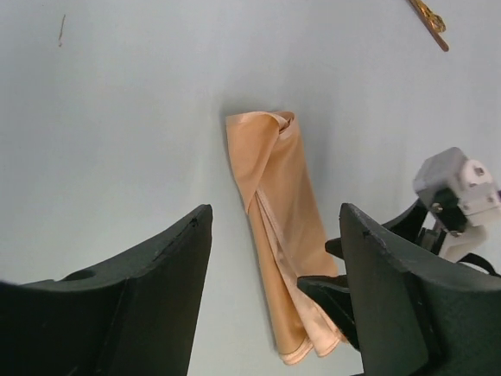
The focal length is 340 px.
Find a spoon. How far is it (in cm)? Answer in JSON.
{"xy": [434, 23], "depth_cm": 49.1}
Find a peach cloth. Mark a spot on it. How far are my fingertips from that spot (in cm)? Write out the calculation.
Where the fingertips would meet: at (271, 210), depth ~ 14.9 cm
Peach cloth: at (265, 144), depth ~ 32.8 cm
Ahead = object depth - fingertip depth = 32.8 - 14.9 = 17.9 cm
Right of the fingertips ~ -0.8 cm
Down from the fingertips ~ -4.3 cm
Distance = sqrt(ahead**2 + right**2 + down**2) = sqrt(17.9**2 + (-0.8)**2 + (-4.3)**2) = 18.4 cm
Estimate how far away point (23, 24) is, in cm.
24.2
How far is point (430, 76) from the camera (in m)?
0.496
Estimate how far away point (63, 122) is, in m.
0.256
